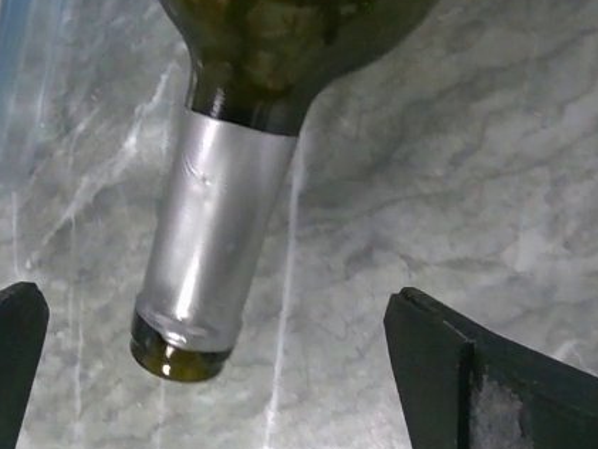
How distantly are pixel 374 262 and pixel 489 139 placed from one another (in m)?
0.048

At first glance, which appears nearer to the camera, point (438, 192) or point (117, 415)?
point (438, 192)

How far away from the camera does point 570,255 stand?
0.179m

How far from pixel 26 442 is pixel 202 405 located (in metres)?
0.079

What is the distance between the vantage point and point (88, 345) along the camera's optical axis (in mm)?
218

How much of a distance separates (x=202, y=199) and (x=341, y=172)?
0.059 m

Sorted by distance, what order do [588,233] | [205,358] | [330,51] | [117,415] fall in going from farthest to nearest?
[117,415]
[588,233]
[205,358]
[330,51]

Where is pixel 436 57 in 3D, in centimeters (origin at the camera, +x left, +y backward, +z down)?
(-3.8, -17.9, -4.7)

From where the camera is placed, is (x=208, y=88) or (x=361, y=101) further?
(x=361, y=101)

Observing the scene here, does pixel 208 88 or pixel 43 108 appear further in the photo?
pixel 43 108

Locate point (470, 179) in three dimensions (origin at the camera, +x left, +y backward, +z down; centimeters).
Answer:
(-4.8, -18.2, -1.3)

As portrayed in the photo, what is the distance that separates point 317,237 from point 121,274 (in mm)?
71

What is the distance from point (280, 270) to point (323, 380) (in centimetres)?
3.8

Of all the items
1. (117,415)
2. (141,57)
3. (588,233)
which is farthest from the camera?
(117,415)

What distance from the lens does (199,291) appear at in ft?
0.486

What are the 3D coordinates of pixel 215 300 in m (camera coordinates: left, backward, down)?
(0.021, -0.150, 0.019)

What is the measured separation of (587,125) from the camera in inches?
6.81

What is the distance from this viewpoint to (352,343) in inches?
7.72

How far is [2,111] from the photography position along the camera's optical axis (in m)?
0.157

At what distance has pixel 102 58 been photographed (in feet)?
0.662

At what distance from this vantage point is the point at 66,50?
0.671 ft

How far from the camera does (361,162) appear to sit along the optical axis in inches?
7.39

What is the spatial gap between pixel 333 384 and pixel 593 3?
0.430ft
